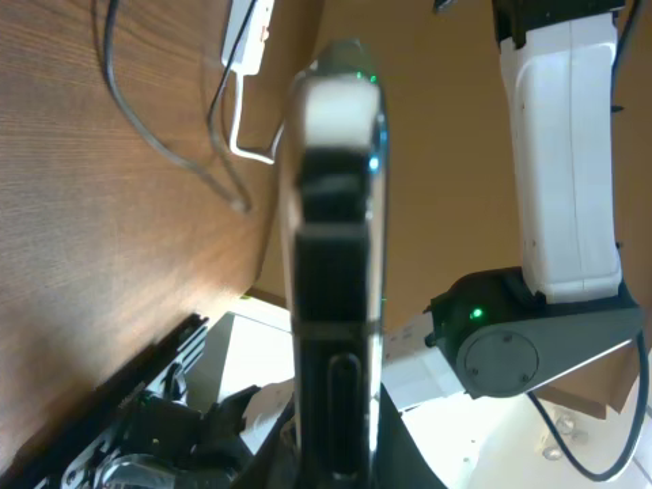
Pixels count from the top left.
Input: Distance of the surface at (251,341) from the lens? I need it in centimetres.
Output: 263.7
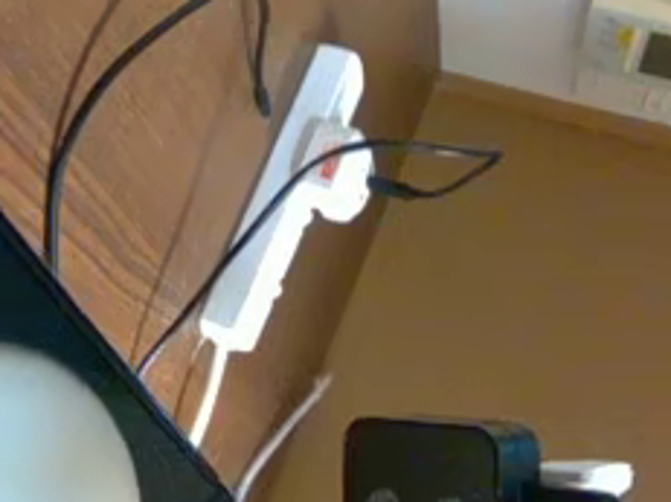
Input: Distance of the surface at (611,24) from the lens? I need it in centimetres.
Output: 86.2
